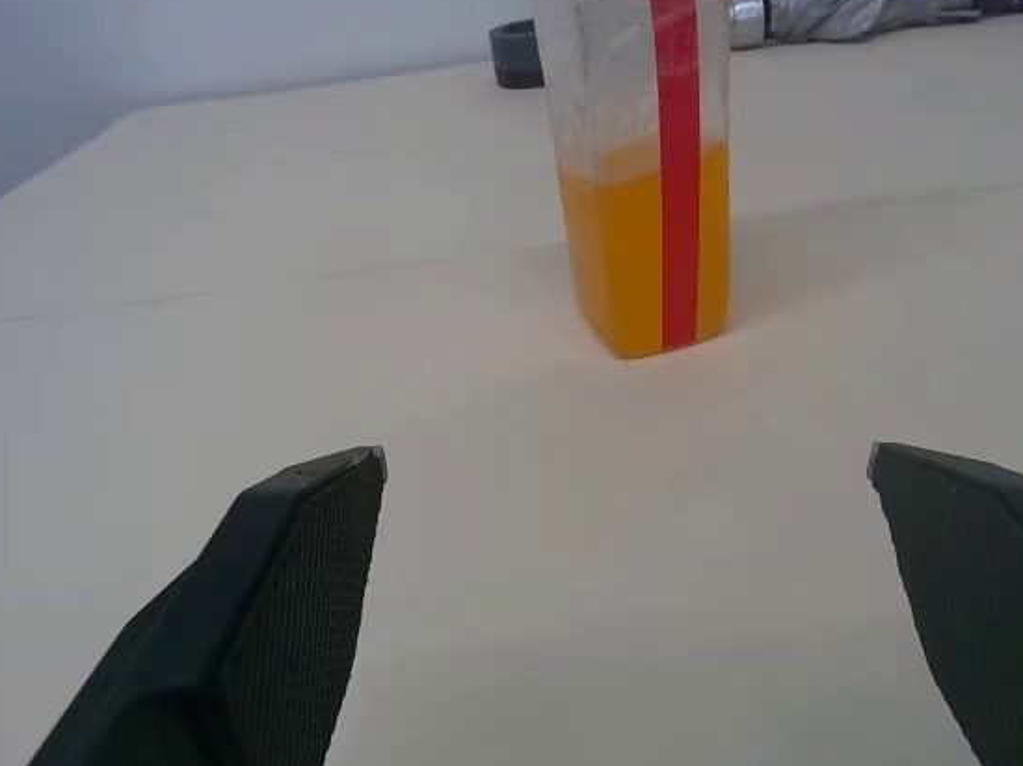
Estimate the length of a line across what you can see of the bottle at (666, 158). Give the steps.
Actual size ≈ 5.1 cm
Endpoints: (557, 158), (728, 158)
Size in the image = 728 − 557 = 171 px
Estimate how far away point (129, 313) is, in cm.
32.0
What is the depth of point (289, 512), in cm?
7.3
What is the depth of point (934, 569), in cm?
8.7
